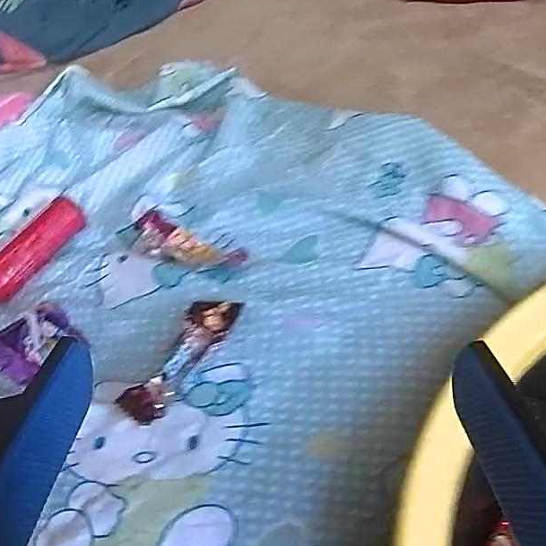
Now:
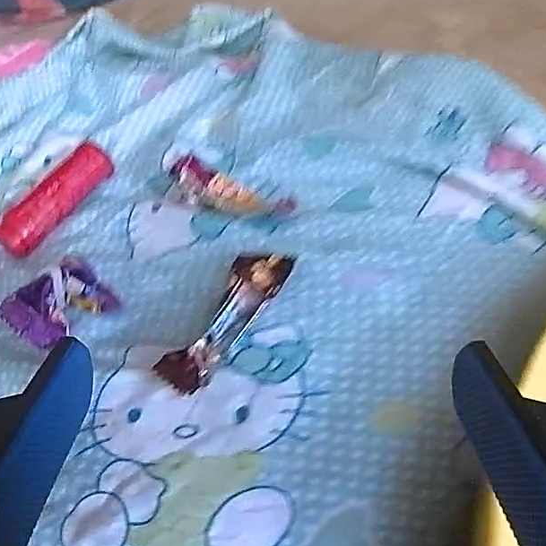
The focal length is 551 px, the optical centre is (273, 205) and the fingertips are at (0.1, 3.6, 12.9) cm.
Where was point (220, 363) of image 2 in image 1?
[174, 398]
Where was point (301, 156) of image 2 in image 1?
[255, 210]
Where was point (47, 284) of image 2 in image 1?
[24, 327]
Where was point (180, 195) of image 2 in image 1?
[145, 247]
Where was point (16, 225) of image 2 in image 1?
out of view
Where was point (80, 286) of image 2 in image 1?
[53, 329]
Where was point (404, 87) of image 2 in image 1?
[352, 143]
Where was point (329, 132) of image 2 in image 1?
[281, 187]
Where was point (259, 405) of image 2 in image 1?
[208, 435]
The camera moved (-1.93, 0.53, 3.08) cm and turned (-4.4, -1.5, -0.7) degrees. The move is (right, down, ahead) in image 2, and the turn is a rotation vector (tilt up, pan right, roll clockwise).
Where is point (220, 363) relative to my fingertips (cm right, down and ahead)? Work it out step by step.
In image 1: (174, 398)
Lens distortion: too large to triangulate
Depth ≈ 22.9 cm
Right of the camera ≈ -2.3 cm
Down from the camera ≈ 6.8 cm
From the fingertips = (right, down, depth) - fingertips = (-2.3, 6.8, 22.9) - (0.1, 3.6, 12.9) = (-2.4, 3.2, 10.0) cm
Would closing now pinch that exact spot? no
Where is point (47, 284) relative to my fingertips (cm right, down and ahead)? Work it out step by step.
In image 1: (24, 327)
Lens distortion: too large to triangulate
Depth ≈ 25.9 cm
Right of the camera ≈ -11.3 cm
Down from the camera ≈ 4.0 cm
From the fingertips = (right, down, depth) - fingertips = (-11.3, 4.0, 25.9) - (0.1, 3.6, 12.9) = (-11.4, 0.4, 13.0) cm
Would closing now pinch that exact spot? no
